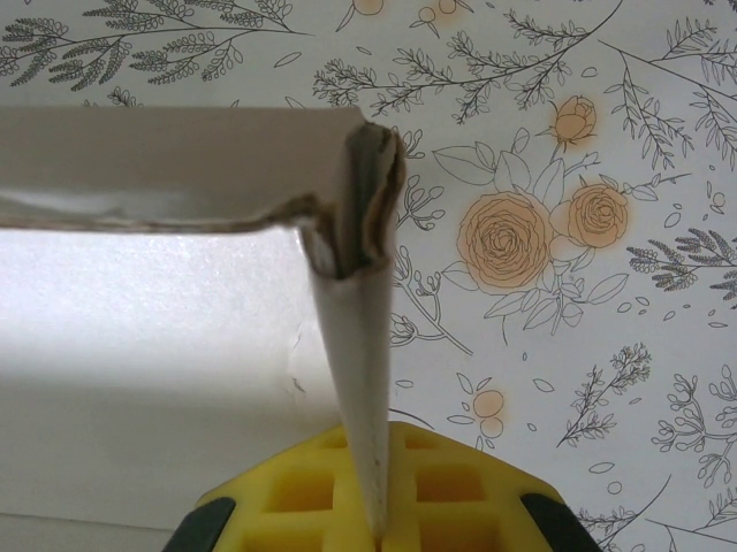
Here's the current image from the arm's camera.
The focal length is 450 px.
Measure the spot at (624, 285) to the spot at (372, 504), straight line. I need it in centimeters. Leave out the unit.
16.5
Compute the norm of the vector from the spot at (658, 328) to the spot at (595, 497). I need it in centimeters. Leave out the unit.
7.6
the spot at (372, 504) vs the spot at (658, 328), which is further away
spot at (658, 328)
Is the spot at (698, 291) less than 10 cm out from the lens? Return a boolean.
false
